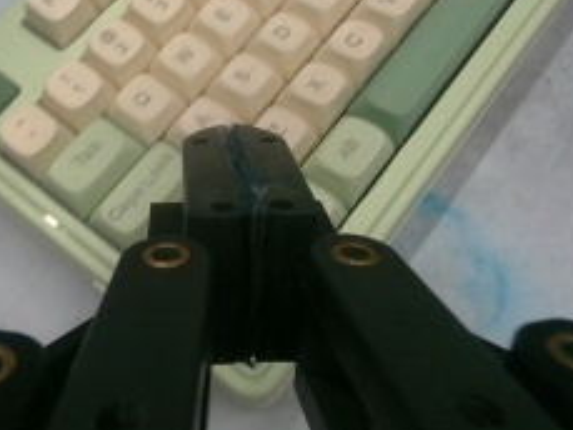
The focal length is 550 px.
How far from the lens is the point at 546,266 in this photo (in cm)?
16.9

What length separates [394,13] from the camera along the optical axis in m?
0.166

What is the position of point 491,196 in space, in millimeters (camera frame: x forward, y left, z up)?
(177, -61, 6)

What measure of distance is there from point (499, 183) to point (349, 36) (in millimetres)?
65

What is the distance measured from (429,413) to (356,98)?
0.389ft

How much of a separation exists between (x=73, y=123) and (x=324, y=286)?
0.108 meters

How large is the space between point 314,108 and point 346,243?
0.079 m

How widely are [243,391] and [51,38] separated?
0.398 feet

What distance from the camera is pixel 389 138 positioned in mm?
155

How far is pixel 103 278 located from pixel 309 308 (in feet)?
0.254

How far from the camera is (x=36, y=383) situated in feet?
0.186

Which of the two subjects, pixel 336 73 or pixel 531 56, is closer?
pixel 336 73

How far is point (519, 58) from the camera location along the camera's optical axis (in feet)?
0.594

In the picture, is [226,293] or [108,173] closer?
[226,293]

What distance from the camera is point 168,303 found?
67 millimetres

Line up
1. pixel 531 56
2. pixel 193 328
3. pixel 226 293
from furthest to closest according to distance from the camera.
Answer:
pixel 531 56 → pixel 226 293 → pixel 193 328

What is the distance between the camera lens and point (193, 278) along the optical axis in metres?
0.073

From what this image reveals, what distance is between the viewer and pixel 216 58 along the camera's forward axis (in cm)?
16.2

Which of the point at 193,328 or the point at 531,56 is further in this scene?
the point at 531,56

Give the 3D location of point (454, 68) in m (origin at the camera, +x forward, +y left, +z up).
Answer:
(0.168, -0.048, 0.043)

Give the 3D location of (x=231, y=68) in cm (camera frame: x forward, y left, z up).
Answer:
(15.9, 1.6, 4.3)

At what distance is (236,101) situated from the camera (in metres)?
0.156

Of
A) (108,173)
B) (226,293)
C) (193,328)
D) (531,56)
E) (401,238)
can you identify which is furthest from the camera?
(531,56)
